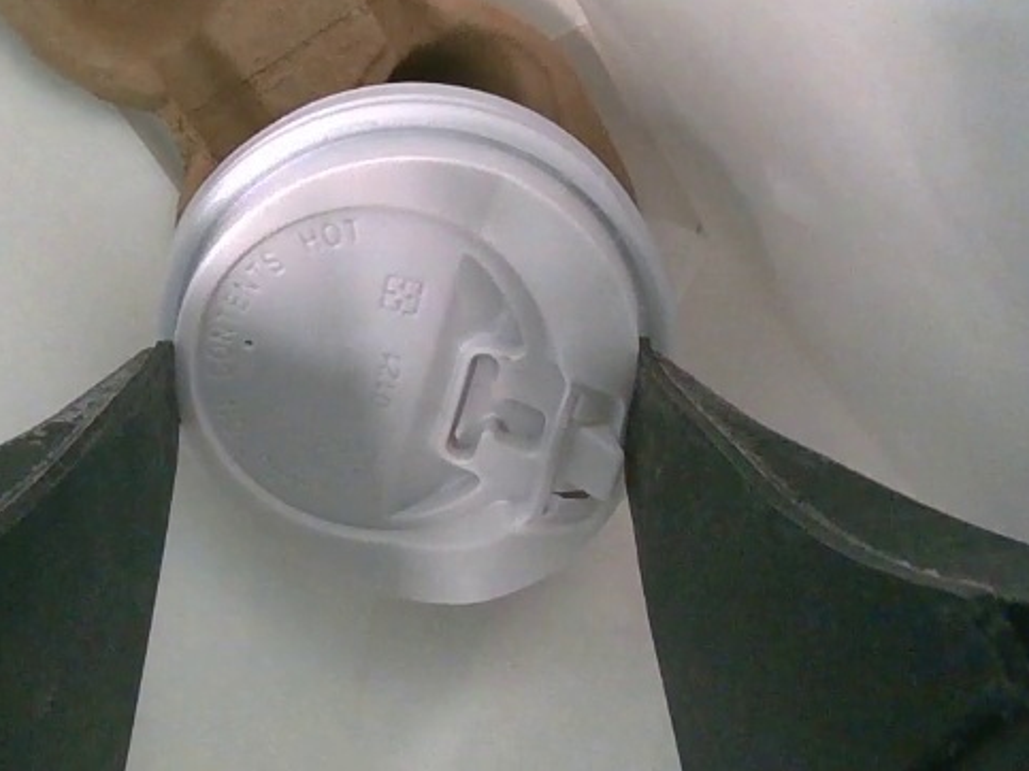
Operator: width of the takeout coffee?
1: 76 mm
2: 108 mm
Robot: 1
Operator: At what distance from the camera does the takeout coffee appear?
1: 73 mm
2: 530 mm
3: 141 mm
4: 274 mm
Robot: 3
